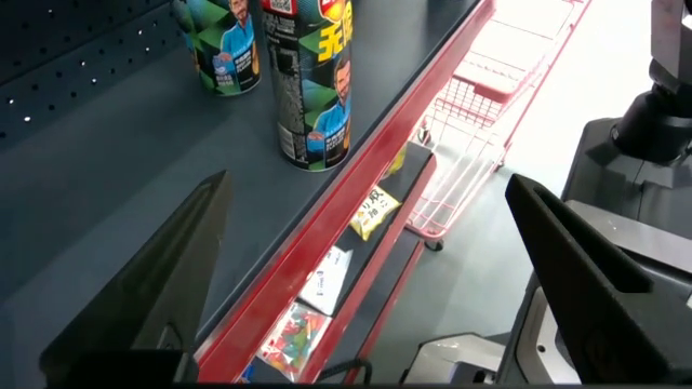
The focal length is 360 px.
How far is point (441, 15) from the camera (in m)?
0.520
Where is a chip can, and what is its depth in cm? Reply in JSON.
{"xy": [308, 25], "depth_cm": 23.3}
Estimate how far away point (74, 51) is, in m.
0.366
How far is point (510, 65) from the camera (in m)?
1.017
